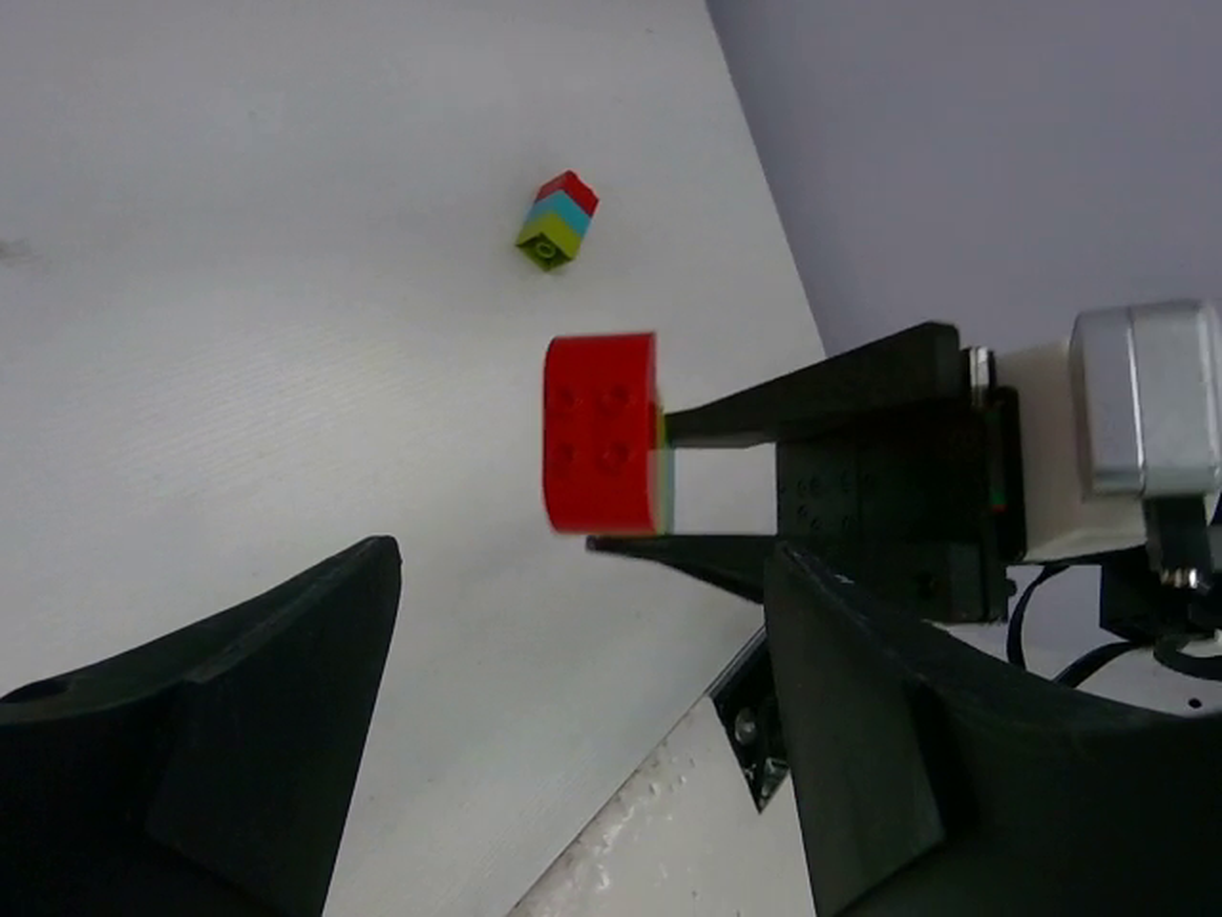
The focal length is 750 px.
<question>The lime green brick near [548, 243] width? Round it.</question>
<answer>around 4 cm</answer>
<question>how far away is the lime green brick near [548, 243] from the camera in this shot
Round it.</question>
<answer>around 50 cm</answer>
